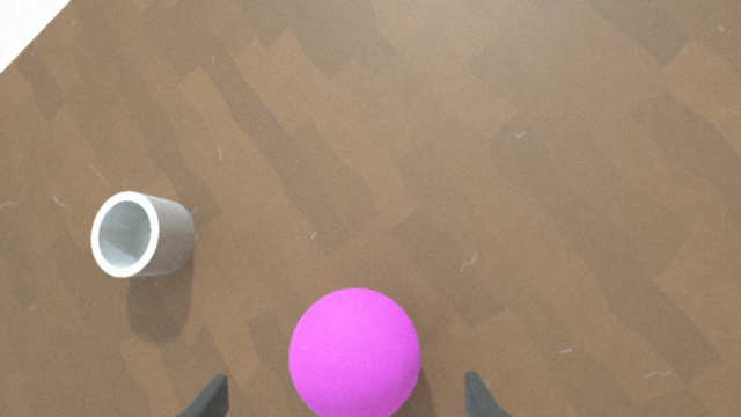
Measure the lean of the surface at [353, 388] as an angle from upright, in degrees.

approximately 67°

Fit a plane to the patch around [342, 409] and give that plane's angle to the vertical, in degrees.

approximately 54°

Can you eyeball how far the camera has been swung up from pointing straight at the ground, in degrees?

approximately 20°

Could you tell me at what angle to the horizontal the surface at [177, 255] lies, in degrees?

approximately 87°

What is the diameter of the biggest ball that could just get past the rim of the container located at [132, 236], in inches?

approximately 1.5 inches

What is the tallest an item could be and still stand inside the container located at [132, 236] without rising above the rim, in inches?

approximately 0.9 inches

